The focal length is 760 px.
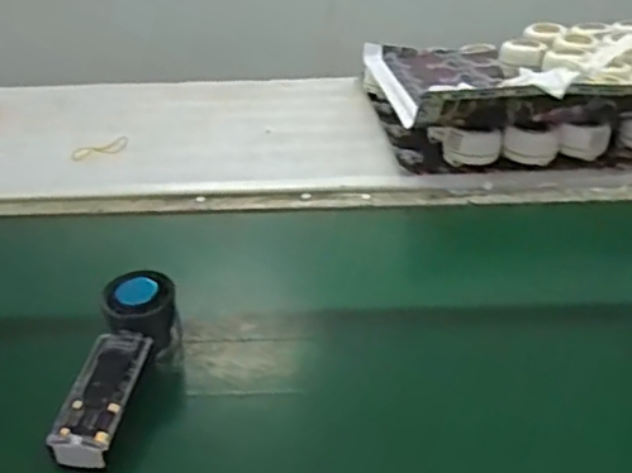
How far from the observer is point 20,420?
0.67 meters

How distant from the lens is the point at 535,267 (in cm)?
92.8

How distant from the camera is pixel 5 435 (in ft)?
2.15

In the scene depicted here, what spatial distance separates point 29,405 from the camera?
2.206ft

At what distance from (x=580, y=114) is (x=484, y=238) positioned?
18.2 centimetres

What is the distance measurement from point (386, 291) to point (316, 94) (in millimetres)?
347

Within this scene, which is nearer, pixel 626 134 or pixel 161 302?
pixel 161 302

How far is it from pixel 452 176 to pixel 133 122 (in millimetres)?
451

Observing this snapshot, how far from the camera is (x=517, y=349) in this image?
64.8cm

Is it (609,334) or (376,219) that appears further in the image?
(376,219)

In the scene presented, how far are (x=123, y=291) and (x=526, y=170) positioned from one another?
535 millimetres

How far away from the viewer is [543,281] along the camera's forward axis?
0.93 meters

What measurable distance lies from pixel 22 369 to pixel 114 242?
239 millimetres

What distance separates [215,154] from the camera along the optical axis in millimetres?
1024

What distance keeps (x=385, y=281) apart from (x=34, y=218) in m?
0.43

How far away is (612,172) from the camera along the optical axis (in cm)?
92.0

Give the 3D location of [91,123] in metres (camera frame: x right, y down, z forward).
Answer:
(-0.310, -0.157, 1.027)

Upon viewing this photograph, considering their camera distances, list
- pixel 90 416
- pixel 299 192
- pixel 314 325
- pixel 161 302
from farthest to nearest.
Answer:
pixel 299 192
pixel 314 325
pixel 161 302
pixel 90 416

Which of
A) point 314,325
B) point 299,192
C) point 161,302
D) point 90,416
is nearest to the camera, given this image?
point 90,416

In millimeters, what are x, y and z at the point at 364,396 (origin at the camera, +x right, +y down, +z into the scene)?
(39, 132, 629)

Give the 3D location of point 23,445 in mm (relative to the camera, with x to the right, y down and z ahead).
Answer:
(-264, 189, 668)

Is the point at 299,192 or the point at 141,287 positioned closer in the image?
the point at 141,287

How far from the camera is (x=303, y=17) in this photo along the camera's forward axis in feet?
7.34
